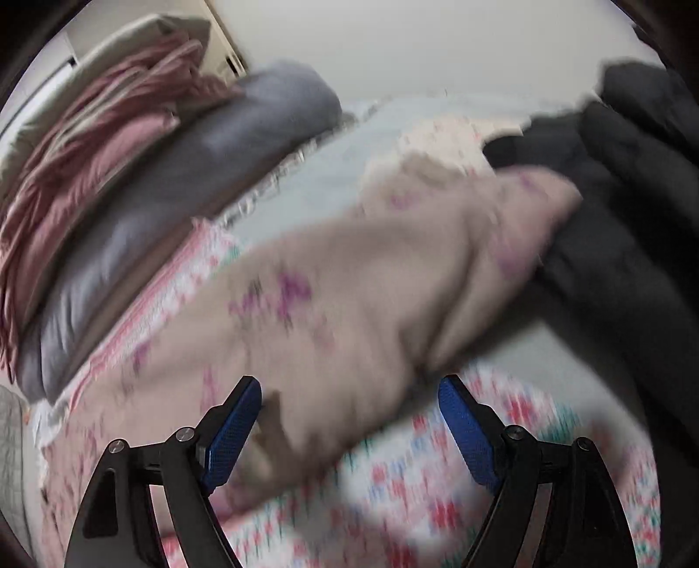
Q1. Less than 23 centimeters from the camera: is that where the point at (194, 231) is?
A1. No.

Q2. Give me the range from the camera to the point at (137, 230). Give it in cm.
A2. 33.8

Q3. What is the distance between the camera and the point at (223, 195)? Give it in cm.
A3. 40.1

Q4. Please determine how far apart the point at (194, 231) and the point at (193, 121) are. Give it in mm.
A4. 209

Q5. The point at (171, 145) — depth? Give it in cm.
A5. 32.6

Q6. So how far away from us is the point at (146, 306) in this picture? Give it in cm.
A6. 29.6

